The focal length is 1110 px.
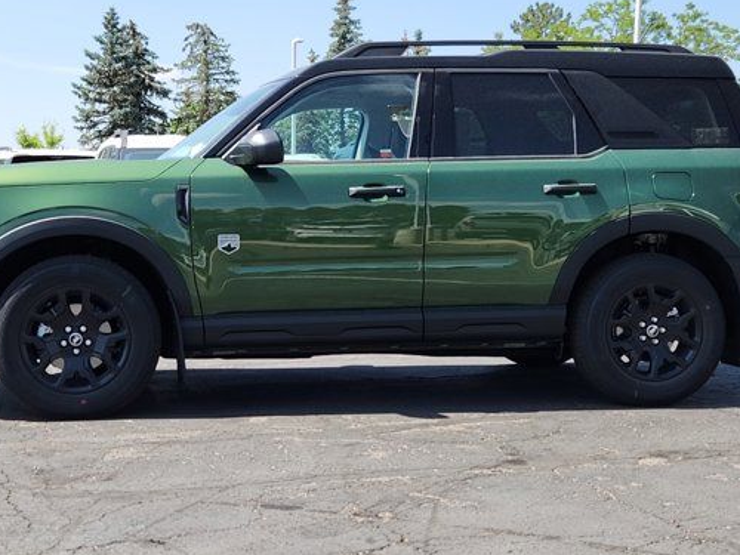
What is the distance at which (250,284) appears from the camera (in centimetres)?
582

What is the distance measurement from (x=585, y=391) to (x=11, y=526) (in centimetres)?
394

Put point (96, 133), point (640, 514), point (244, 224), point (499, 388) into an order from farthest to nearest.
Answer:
point (96, 133) → point (499, 388) → point (244, 224) → point (640, 514)

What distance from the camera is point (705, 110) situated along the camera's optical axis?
6460 millimetres

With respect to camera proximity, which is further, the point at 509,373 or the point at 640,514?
the point at 509,373

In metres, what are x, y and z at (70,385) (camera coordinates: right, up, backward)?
(-1.56, -0.56, -5.76)

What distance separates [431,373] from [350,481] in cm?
307

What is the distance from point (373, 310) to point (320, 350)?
1.19 feet

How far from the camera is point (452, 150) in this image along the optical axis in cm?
612

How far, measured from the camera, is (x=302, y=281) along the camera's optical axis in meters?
5.86

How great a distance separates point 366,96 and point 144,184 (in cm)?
133

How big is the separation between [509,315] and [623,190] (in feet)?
3.08

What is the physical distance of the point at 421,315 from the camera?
6.01 meters

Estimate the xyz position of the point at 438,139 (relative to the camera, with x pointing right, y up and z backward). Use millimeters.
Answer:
(378, 757, -6122)

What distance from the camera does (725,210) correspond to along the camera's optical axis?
6279 millimetres

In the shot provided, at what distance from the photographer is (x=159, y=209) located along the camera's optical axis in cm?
574

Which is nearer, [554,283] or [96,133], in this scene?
[554,283]

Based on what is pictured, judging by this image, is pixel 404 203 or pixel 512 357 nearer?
pixel 404 203

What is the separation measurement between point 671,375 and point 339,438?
2072 millimetres

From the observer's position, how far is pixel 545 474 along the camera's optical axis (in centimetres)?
474

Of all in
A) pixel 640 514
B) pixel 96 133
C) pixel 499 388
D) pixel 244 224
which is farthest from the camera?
pixel 96 133

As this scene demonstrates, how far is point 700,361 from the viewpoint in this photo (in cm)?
630

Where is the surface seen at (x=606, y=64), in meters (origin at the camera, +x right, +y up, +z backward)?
(1.35, 1.22, -6.41)
